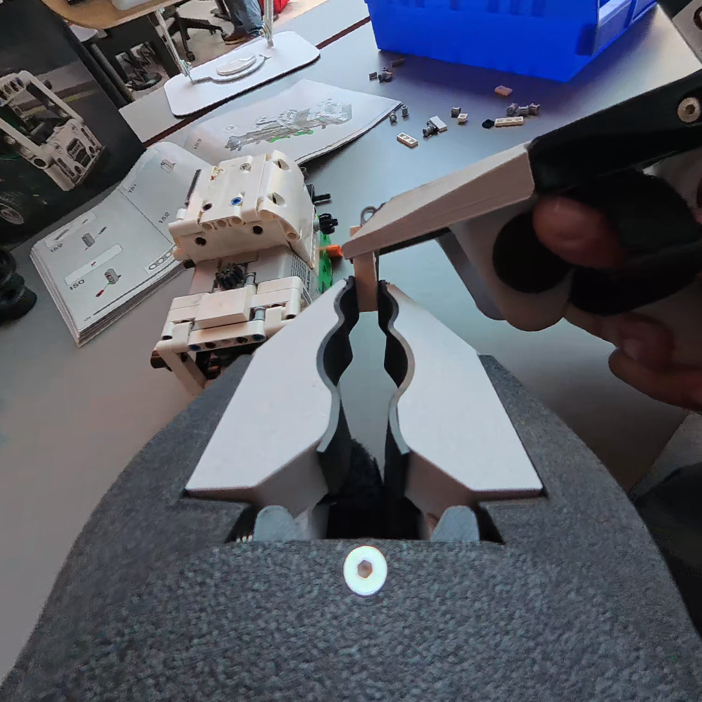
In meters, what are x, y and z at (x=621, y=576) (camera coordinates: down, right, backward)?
(0.033, 0.040, -0.053)

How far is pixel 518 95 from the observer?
1.048 feet

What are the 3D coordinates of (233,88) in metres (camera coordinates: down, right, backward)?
(-0.368, -0.162, -0.476)

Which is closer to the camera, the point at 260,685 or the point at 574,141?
the point at 260,685

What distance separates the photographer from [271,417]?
8.1 centimetres

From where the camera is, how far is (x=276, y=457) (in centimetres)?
7.2

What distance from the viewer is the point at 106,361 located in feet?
0.90

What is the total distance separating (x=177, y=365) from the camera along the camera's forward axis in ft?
0.61

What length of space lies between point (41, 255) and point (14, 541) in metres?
0.27

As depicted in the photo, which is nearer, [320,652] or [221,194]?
[320,652]

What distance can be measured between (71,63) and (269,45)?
31.0cm

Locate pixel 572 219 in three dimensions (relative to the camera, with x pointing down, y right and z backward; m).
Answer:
(-0.039, 0.065, -0.098)

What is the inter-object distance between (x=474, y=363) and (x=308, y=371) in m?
0.04

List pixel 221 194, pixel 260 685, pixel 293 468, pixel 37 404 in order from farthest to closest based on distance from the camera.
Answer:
1. pixel 37 404
2. pixel 221 194
3. pixel 293 468
4. pixel 260 685

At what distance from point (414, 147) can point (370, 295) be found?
256 millimetres

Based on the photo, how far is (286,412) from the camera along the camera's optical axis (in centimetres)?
8.2

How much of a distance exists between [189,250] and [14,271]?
27.2 cm

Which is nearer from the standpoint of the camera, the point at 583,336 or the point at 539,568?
the point at 539,568

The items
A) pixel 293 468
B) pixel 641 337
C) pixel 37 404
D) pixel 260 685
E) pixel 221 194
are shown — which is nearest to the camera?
pixel 260 685

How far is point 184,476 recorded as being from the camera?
7.0cm

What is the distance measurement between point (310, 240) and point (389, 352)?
128 millimetres

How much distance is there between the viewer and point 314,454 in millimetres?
72

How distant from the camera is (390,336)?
0.11 metres
